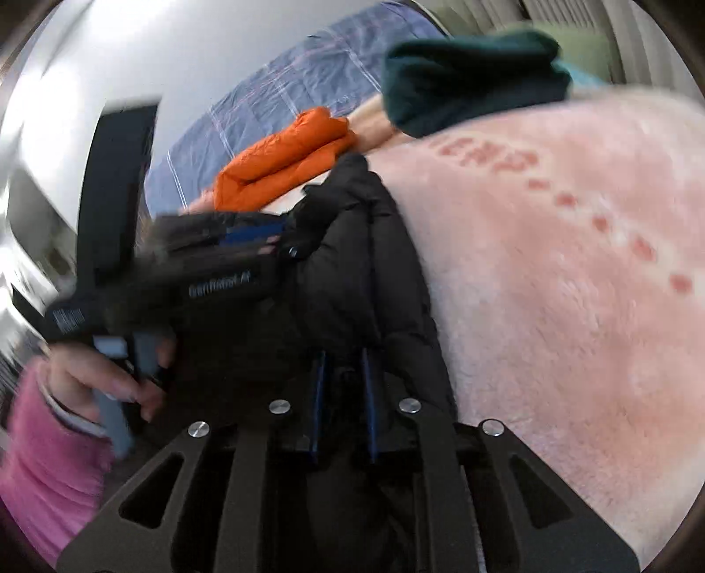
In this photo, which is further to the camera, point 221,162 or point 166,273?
point 221,162

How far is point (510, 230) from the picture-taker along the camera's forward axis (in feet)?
0.341

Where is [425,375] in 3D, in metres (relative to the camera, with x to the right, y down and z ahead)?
(0.026, 0.030, 0.085)

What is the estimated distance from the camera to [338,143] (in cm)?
35.9

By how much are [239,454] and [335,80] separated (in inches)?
41.28

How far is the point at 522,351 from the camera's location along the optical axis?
78 millimetres

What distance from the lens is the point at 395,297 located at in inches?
3.73

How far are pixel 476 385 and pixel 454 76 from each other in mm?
291

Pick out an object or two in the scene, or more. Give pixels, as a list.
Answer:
- pink sleeve [49,463]

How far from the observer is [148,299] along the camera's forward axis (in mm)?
76

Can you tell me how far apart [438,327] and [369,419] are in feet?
0.178

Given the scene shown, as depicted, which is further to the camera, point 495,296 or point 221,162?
point 221,162

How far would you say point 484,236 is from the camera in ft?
0.370

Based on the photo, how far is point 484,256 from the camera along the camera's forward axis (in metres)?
0.107

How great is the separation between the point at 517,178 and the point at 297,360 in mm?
139

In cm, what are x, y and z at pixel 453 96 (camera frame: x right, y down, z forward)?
(11.3, -20.1, 21.9)

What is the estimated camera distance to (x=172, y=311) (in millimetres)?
82

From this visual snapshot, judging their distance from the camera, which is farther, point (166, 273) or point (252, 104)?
point (252, 104)
